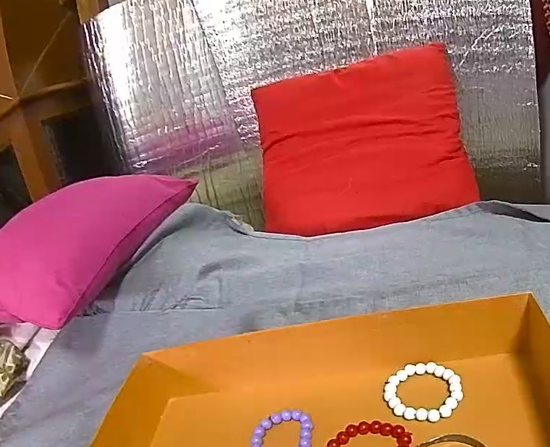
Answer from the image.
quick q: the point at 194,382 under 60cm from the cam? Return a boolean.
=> True
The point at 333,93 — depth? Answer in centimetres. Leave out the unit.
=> 89.0
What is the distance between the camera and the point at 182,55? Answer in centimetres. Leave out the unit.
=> 98.5
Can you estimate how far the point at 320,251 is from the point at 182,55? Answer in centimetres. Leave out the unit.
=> 63.2
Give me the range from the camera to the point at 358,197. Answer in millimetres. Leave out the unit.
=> 791
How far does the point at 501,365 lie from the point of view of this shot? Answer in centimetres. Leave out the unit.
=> 31.9
